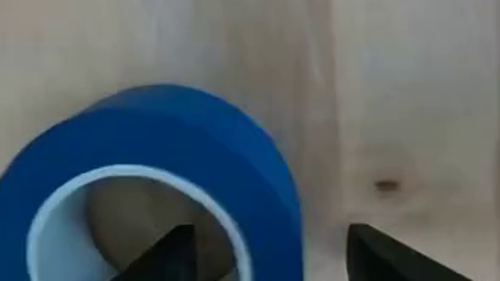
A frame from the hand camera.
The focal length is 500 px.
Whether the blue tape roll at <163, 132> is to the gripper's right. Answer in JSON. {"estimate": false}
